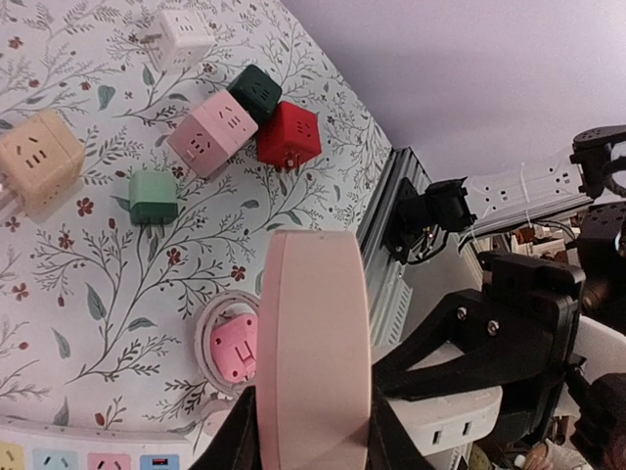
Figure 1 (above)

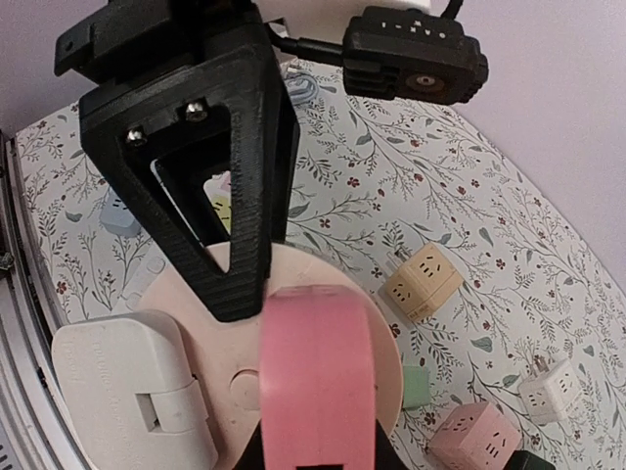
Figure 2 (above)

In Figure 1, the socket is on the left.
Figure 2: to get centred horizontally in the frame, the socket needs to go left.
